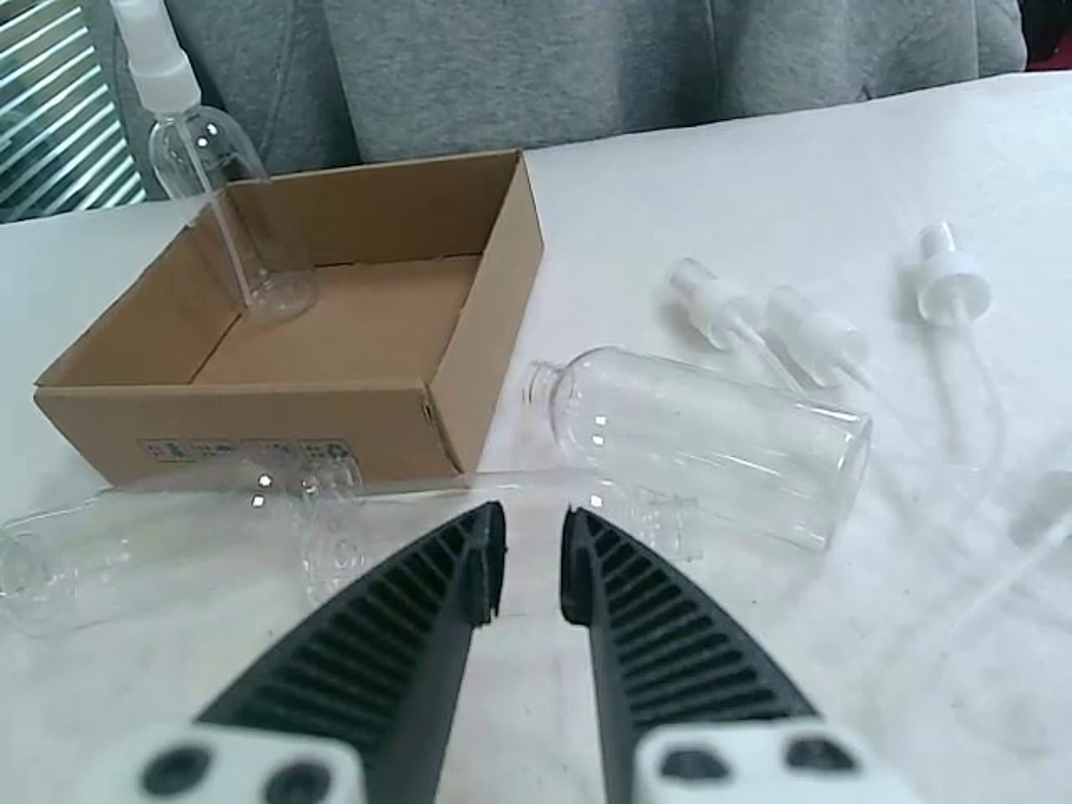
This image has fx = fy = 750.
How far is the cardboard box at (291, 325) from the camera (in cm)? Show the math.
Actual size ≈ 18.3 cm
Edge pixels: (79, 337), (523, 313)
Apparent size = sqrt((523 - 79)^2 + (337 - 313)^2) = 445 px
Depth = focal length * actual size / apparent size = 750 * 18.3 / 445 = 30.8 cm
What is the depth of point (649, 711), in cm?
8.7
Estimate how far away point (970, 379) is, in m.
0.264
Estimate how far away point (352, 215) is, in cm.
39.5
